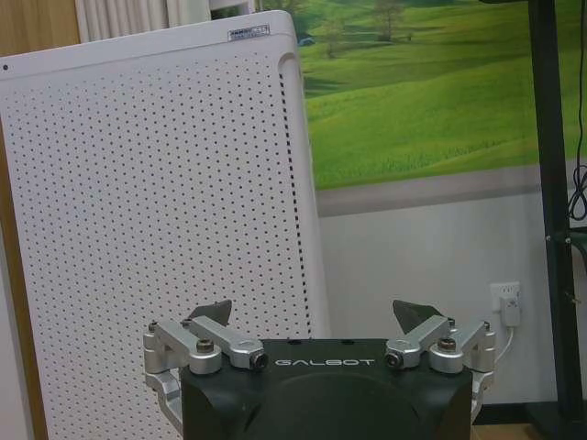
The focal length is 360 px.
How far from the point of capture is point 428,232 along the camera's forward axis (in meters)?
1.091

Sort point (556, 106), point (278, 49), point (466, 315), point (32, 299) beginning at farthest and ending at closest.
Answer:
point (466, 315) → point (556, 106) → point (32, 299) → point (278, 49)

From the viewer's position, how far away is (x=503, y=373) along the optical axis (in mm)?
1089

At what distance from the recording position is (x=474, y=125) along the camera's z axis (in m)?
1.051

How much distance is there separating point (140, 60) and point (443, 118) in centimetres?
83.1

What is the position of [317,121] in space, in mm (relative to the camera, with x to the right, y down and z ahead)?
(70, -315, 1102)

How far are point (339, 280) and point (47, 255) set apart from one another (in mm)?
771

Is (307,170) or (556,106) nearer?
(307,170)

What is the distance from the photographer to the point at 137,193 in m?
0.629

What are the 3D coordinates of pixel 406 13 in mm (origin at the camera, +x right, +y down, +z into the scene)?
(328, -619, 1050)

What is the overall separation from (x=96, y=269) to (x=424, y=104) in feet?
3.127

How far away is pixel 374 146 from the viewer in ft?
3.573

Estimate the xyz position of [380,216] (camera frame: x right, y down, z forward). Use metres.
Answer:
(0.260, -0.024, 1.104)

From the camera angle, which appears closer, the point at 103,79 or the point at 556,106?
the point at 103,79

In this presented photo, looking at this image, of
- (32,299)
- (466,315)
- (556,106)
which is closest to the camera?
(32,299)

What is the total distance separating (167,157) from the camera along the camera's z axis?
2.029 feet

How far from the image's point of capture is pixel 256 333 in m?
0.623

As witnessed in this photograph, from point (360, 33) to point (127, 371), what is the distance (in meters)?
1.059

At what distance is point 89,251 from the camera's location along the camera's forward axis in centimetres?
64.8

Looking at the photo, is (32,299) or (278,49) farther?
(32,299)

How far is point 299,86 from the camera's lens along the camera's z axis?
23.97 inches

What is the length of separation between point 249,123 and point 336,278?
66.5cm
